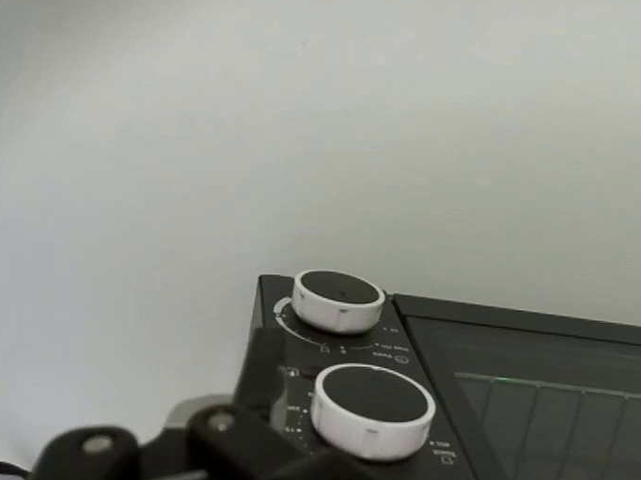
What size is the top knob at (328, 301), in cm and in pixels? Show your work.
Actual size ≈ 3.9 cm
Edge pixels: (292, 294), (380, 311)
Size in pixels = √((380 − 292)² + (311 − 294)²) = 90 px
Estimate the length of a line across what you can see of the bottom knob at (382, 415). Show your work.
Actual size ≈ 3.8 cm
Edge pixels: (314, 396), (428, 429)
Size in pixels = √((428 − 314)² + (429 − 396)²) = 119 px
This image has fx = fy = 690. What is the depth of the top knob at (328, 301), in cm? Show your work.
Depth = focal length × actual size ÷ size in pixels = 690 × 3.9 ÷ 90 = 29.9 cm
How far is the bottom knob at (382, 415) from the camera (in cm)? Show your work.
Depth = focal length × actual size ÷ size in pixels = 690 × 3.8 ÷ 119 = 22.0 cm
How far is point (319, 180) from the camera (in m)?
0.364
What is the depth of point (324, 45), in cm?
34.8
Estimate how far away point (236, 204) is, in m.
0.360
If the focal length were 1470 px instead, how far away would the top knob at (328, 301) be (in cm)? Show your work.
Depth = focal length × actual size ÷ size in pixels = 1470 × 3.9 ÷ 90 = 63.7 cm
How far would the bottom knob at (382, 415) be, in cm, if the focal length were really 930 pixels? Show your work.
Depth = focal length × actual size ÷ size in pixels = 930 × 3.8 ÷ 119 = 29.7 cm
